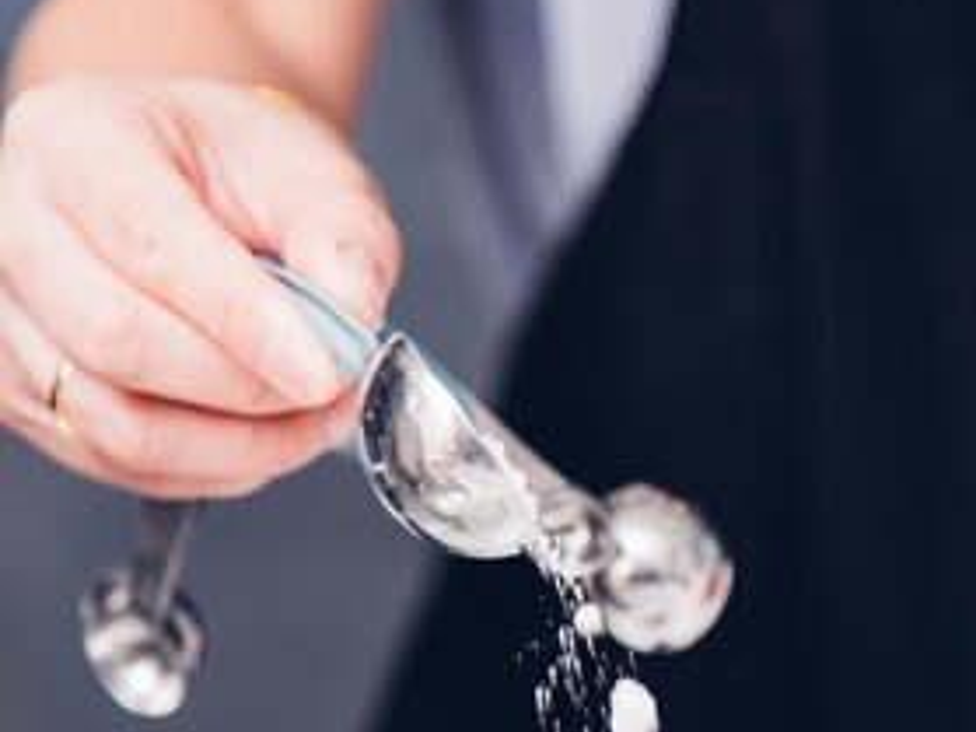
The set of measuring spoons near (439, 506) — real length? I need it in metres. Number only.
0.135
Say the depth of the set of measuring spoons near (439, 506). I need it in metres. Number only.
0.978
